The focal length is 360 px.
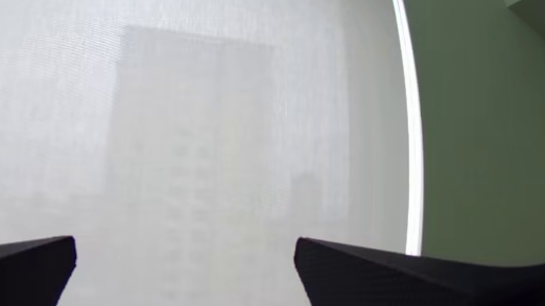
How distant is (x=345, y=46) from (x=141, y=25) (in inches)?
13.93

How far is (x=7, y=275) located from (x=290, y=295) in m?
0.52

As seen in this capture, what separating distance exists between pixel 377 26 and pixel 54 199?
0.65 metres

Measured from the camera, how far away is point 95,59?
1.489 feet

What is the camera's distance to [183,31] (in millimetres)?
510

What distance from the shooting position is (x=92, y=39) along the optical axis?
17.92 inches

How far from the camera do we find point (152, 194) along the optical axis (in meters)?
0.46

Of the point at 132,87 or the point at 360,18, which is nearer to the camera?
the point at 132,87

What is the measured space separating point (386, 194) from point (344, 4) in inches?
14.05

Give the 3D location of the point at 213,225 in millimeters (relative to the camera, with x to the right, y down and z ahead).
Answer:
(-81, 101, 491)

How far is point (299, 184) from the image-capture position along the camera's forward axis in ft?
1.80

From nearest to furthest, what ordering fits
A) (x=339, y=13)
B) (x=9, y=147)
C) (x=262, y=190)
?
(x=9, y=147) → (x=262, y=190) → (x=339, y=13)

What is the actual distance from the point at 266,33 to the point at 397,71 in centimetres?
27.8

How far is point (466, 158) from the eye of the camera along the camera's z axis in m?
0.69

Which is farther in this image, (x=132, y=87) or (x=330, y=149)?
(x=330, y=149)

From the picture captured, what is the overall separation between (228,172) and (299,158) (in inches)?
4.58

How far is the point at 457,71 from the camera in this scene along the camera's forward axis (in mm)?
715

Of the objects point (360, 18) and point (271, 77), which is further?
point (360, 18)

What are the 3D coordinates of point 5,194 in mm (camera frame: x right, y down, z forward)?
(-354, 58, 383)

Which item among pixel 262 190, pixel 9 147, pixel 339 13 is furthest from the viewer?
pixel 339 13

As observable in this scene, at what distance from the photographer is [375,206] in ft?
1.98

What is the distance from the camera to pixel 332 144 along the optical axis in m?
0.58

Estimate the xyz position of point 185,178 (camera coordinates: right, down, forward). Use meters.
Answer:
(-0.120, 0.035, 0.484)
